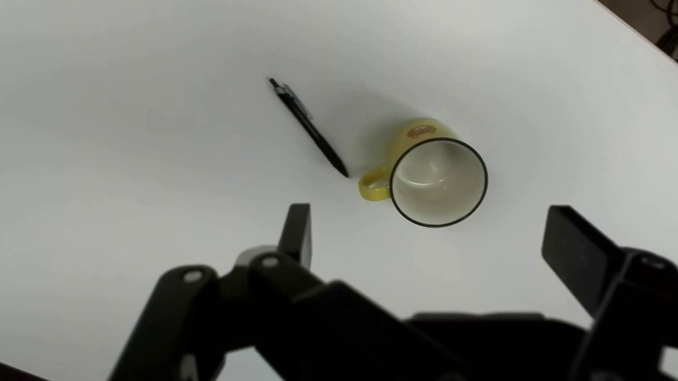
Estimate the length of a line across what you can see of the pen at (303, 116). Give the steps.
True size: about 14.1 cm
Edges: (273, 77), (349, 176)
Size in pixels = sqrt((349 - 273)^2 + (176 - 77)^2) = 125 px
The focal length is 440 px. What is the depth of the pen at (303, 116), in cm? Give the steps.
Distance from the camera = focal length * true size / size in pixels = 440 * 14.1 / 125 = 49.6 cm
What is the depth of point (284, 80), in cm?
47.1
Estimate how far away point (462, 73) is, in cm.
47.4
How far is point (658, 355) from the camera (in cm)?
7.7
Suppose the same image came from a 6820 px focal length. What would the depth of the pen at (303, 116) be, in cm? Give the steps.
Distance from the camera = focal length * true size / size in pixels = 6820 * 14.1 / 125 = 769.3 cm
